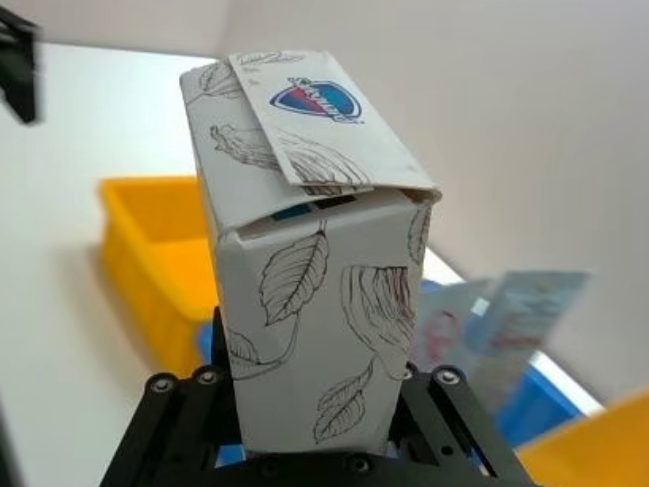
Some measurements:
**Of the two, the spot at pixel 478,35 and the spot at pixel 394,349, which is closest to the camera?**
The spot at pixel 394,349, I think.

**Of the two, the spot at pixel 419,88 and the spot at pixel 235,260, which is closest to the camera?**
The spot at pixel 235,260, I think.

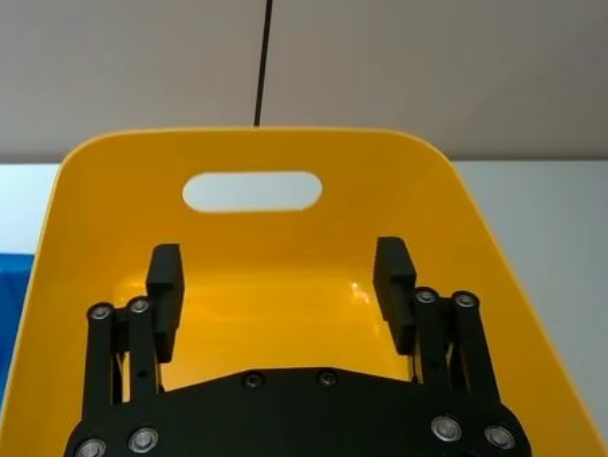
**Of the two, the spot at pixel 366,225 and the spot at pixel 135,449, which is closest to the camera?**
The spot at pixel 135,449, I think.

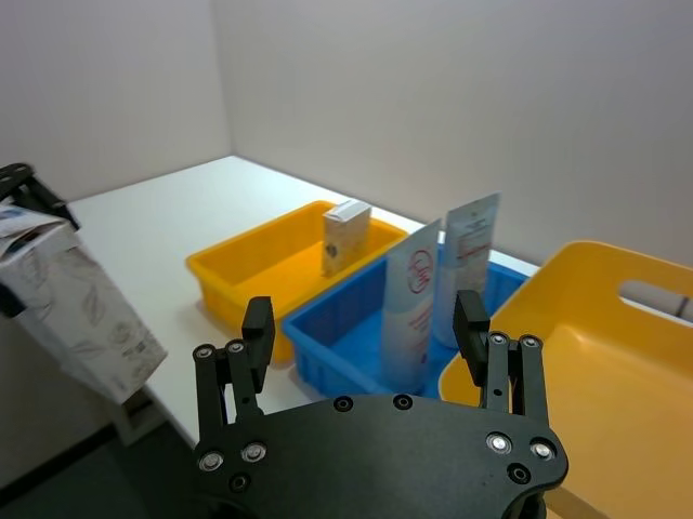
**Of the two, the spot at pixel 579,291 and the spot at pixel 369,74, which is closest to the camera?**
The spot at pixel 579,291, I think.

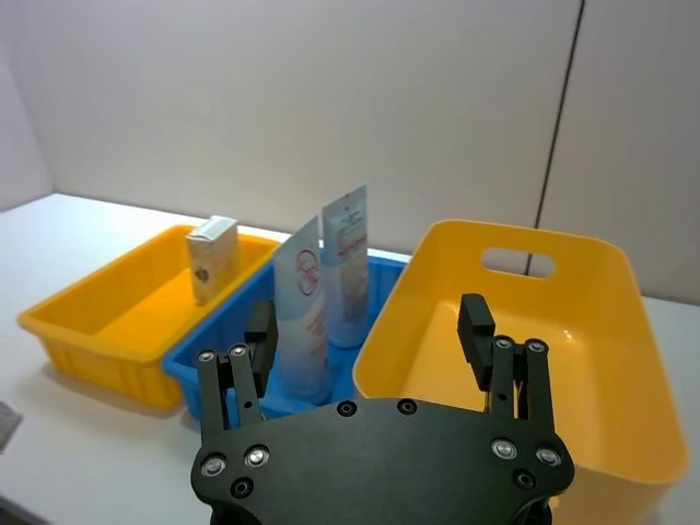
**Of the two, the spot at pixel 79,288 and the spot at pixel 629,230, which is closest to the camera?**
The spot at pixel 79,288, I think.

